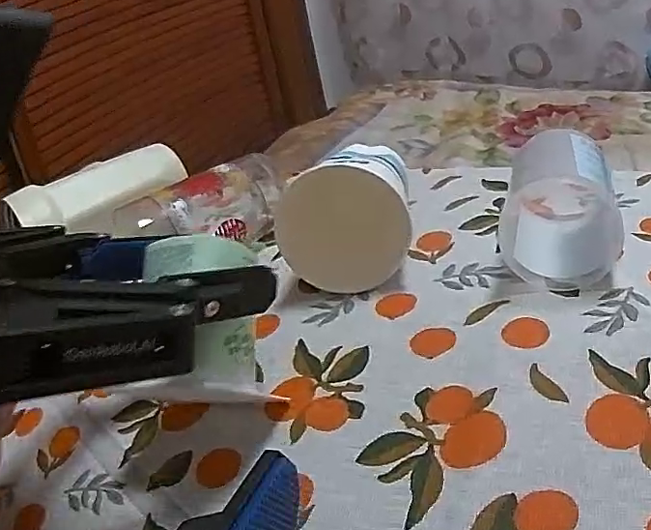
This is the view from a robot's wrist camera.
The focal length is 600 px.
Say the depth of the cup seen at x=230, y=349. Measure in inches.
The depth is 9.1 inches.
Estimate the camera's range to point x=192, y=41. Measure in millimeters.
Maybe 1248 millimeters.
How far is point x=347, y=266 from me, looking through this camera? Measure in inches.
12.2 inches from the camera.
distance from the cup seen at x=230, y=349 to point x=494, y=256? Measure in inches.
Close to 6.1 inches.
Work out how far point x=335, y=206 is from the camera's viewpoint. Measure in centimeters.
Estimated at 29.8 centimeters.
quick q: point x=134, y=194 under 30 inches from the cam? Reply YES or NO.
YES.
